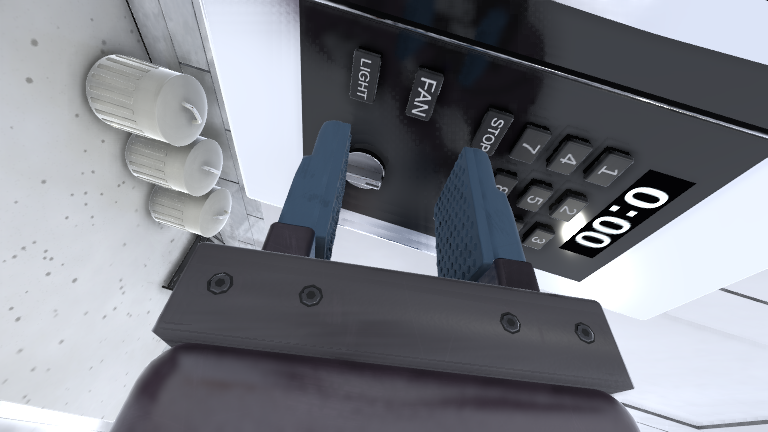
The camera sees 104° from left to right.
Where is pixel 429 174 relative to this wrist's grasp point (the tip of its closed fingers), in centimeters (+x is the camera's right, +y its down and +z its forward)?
(2.7, -1.0, 8.8)

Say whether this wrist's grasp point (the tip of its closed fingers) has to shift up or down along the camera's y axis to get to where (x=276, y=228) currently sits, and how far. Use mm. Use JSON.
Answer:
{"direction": "down", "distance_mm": 22}

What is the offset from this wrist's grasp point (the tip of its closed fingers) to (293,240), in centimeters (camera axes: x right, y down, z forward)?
(-2.8, 2.5, -5.5)

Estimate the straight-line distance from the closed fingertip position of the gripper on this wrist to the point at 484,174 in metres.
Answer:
0.037

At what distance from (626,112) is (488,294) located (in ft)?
0.496

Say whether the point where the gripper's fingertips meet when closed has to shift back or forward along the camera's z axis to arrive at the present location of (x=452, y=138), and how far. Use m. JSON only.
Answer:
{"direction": "forward", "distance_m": 0.062}

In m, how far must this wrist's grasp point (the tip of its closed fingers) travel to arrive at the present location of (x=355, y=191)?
0.123

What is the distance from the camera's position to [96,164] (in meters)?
0.632

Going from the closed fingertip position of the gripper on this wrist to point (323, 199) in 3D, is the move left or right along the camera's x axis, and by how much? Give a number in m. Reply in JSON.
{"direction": "left", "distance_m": 0.023}

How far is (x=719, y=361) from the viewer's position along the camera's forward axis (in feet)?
1.505

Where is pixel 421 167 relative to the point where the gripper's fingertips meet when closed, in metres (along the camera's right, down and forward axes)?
(0.020, -0.015, 0.085)

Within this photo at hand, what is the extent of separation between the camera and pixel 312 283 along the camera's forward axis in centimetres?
6.4

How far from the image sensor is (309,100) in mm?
196

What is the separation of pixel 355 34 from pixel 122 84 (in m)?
0.626

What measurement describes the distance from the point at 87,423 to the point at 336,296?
3.154 m

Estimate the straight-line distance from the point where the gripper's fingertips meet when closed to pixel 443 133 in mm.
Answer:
76

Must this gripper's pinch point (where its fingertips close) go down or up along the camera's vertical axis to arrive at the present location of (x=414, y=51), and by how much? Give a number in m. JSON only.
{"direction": "up", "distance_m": 0.067}

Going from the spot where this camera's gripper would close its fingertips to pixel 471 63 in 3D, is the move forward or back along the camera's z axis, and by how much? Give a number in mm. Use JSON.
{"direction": "forward", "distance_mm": 28}

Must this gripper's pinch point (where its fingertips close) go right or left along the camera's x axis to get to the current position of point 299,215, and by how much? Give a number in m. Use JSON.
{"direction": "left", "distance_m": 0.028}

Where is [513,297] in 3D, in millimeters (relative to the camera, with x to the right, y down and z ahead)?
(30, 19, 71)
